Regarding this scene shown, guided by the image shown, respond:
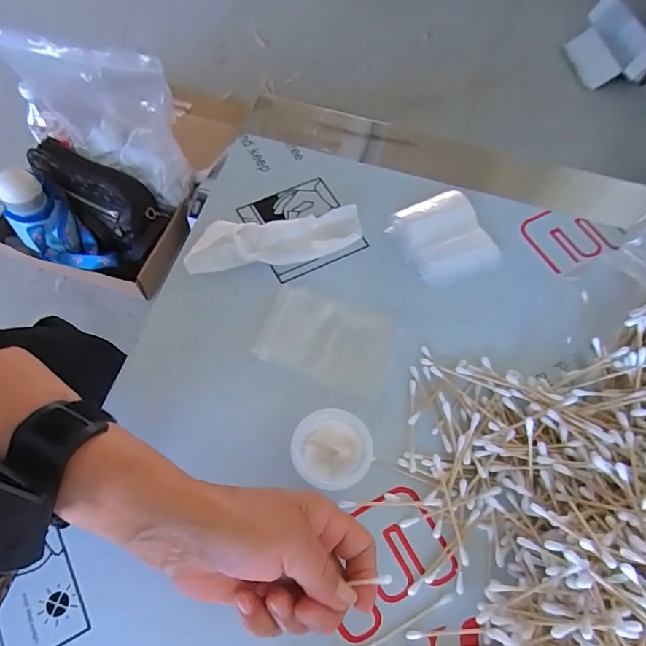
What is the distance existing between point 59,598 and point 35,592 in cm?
1.6

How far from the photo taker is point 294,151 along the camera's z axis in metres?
0.450

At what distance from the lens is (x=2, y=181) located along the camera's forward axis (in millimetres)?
738

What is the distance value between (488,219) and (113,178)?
688mm

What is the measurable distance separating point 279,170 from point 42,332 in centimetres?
25.8

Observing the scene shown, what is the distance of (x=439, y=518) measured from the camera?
288 mm

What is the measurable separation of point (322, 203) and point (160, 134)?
54.9 cm

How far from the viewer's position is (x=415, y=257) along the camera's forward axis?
15.20 inches

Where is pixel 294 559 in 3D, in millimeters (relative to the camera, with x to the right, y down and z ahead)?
(-15, 120, 204)

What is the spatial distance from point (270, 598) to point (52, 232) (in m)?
0.813

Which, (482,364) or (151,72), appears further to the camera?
(151,72)

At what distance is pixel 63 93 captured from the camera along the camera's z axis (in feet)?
2.506

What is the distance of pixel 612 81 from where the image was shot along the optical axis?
123.3cm

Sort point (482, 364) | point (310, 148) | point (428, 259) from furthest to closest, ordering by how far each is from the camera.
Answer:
point (310, 148) → point (428, 259) → point (482, 364)

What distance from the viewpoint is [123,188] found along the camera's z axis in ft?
2.650

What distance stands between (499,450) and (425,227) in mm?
203

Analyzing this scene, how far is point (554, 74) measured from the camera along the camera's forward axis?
1283 mm

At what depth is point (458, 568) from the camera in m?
0.275

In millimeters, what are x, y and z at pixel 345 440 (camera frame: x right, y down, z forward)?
(16, 82, 289)

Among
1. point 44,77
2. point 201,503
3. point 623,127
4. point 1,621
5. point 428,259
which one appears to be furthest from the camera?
point 623,127

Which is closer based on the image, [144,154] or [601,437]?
[601,437]

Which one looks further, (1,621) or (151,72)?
(151,72)

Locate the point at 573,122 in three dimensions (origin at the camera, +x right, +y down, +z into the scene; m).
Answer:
(0.729, -0.574, 1.349)
